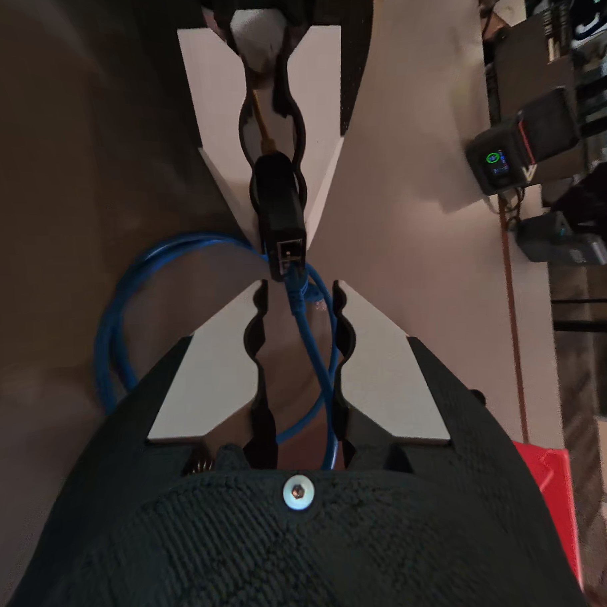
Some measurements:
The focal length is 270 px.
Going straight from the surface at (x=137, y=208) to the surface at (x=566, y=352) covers 352.8 centimeters.
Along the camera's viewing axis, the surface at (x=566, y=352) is 253.2 centimeters out.
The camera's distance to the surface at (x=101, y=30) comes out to 15.0 centimeters.
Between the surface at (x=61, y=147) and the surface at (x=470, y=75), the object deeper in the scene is the surface at (x=470, y=75).
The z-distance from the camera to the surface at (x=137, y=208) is 15.6 centimeters.
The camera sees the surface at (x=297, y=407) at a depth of 20.9 centimeters.
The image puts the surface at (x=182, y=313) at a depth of 16.7 centimeters.
